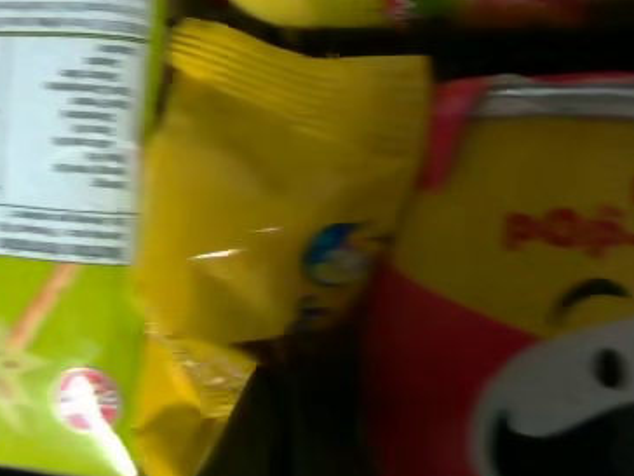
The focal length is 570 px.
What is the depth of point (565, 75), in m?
0.069
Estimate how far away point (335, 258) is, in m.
0.084
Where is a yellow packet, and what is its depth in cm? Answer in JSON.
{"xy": [286, 149], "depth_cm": 8.4}
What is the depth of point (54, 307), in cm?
10.2
